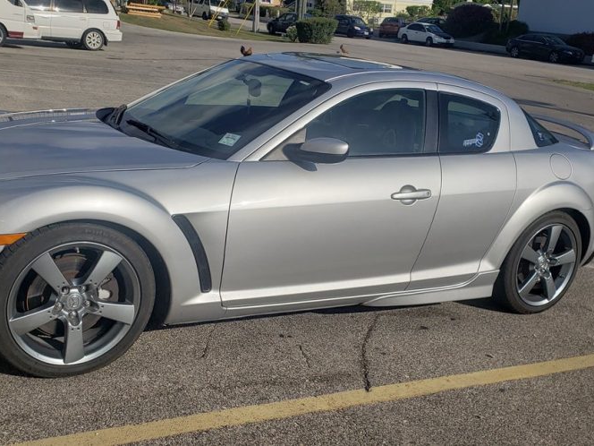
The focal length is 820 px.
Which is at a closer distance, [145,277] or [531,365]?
[145,277]

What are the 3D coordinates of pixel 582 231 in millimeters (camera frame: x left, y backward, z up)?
(-1947, -5640, -58)

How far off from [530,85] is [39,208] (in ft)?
79.4

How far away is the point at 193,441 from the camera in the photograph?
139 inches

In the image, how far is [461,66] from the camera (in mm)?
32007

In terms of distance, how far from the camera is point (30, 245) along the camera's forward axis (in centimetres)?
361

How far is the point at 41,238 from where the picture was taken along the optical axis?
363 centimetres

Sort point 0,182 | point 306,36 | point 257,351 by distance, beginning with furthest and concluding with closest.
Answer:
1. point 306,36
2. point 257,351
3. point 0,182

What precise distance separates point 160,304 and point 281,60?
6.74 feet

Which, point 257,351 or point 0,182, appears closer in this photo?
point 0,182

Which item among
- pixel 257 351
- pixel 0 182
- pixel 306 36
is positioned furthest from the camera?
pixel 306 36

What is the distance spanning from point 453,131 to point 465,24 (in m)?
60.5

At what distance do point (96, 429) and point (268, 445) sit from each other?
745 millimetres

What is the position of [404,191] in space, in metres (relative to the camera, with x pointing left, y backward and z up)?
(-0.61, -4.64, 0.18)

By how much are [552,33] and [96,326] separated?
58718 mm

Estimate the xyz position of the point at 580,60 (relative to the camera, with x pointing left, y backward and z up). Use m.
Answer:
(-15.02, -43.93, 8.62)

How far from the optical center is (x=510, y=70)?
3275 cm

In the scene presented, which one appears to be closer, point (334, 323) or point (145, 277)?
point (145, 277)

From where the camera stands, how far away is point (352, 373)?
171 inches

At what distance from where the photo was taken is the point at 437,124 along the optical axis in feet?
16.3

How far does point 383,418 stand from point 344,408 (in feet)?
0.62

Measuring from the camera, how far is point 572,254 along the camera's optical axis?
554 cm

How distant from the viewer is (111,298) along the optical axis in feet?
13.0
